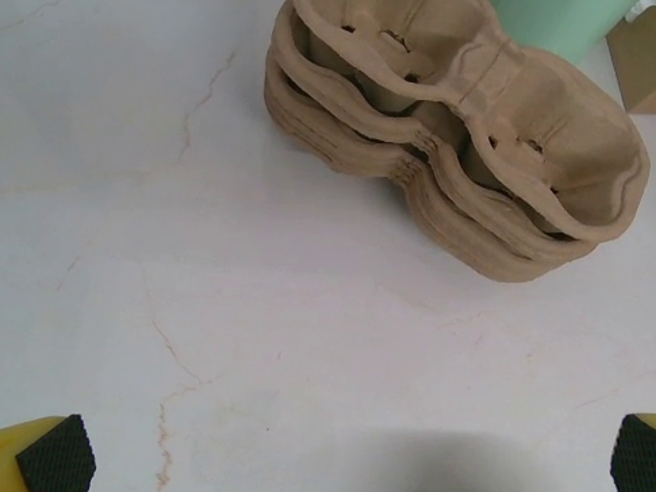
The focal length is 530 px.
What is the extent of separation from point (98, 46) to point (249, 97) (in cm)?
11.1

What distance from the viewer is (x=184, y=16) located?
38.7 centimetres

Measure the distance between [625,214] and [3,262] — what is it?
353 millimetres

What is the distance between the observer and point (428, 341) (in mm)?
343

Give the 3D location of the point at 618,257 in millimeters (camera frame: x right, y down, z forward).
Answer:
(210, 8, 378)

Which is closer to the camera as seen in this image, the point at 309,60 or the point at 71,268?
the point at 309,60

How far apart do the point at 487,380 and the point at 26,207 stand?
0.312 meters

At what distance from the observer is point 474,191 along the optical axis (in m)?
0.271

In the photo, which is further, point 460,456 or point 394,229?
point 394,229

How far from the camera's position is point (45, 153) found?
13.59 inches

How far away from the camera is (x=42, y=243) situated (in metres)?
0.329

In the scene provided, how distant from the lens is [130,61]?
0.372 metres

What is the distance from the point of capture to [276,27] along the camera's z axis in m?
0.279

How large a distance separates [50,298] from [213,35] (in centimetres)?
21.2

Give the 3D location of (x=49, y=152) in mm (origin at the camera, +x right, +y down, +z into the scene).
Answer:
(-180, -61, 346)

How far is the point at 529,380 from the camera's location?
1.128 feet

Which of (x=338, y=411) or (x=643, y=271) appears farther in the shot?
(x=643, y=271)

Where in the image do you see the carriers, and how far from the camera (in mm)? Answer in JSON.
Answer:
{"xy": [461, 150], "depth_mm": 277}
